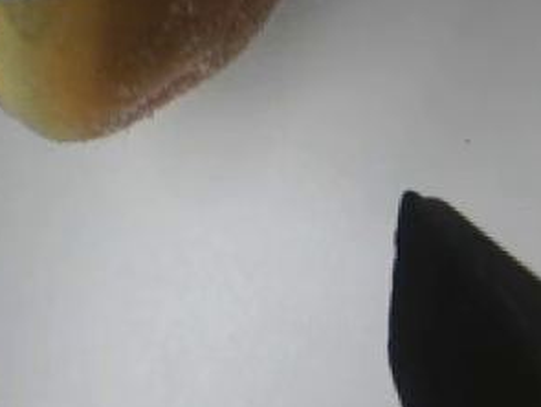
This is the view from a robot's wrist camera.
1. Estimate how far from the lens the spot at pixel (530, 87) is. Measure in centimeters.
about 20 cm
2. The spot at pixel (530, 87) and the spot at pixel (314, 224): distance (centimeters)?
about 6 cm
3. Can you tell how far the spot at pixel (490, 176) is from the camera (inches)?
about 8 in
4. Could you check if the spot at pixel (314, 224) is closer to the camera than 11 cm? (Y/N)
N
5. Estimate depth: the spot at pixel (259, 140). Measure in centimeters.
about 22 cm
